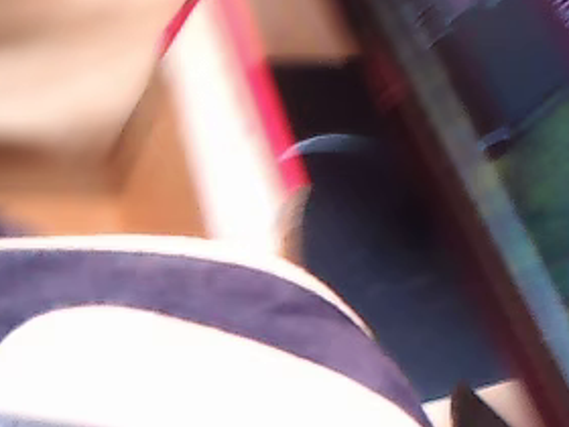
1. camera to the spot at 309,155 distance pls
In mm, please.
Approx. 304 mm
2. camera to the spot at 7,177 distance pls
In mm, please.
Approx. 363 mm
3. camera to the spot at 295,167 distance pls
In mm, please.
Approx. 288 mm
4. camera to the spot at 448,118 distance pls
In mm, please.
Approx. 309 mm
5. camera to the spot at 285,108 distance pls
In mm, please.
Approx. 304 mm
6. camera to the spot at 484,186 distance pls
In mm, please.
Approx. 296 mm
